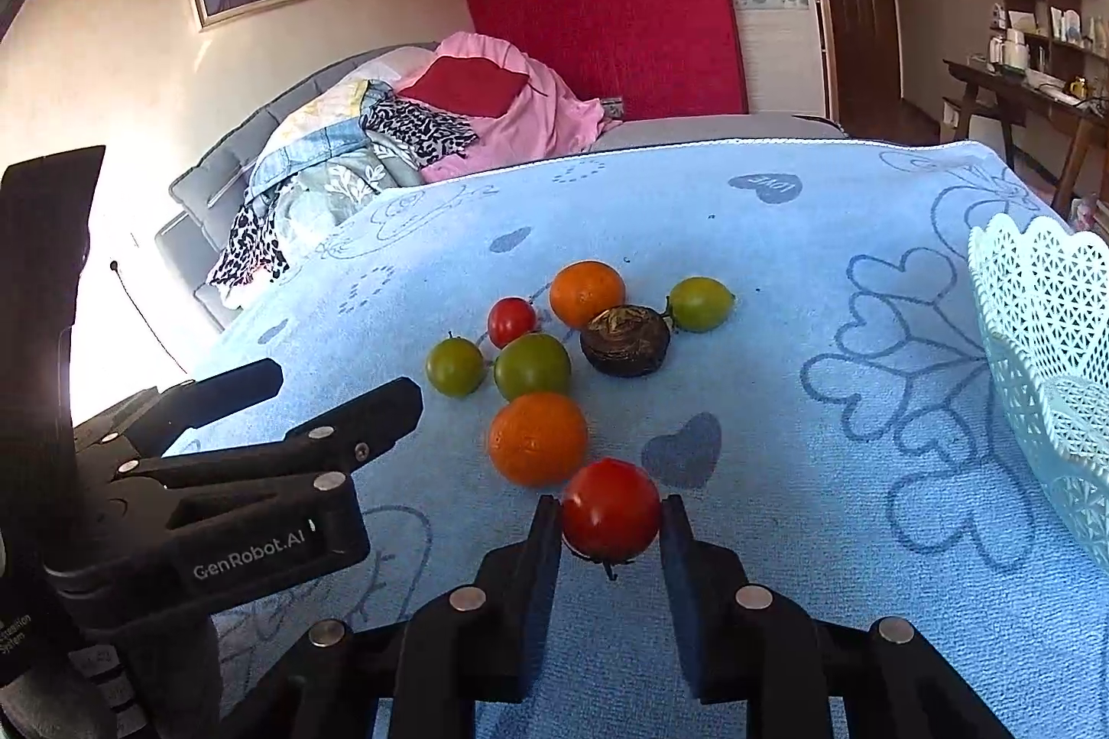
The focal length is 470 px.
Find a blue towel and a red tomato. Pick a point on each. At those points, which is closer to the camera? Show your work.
Blue towel: pixel (765, 367), depth ≈ 20.4 cm
Red tomato: pixel (612, 510), depth ≈ 11.0 cm
Comparison: 11.0 < 20.4
Closer to the camera: red tomato
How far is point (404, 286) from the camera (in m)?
0.34
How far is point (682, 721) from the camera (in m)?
0.11
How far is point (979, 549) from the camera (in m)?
0.12
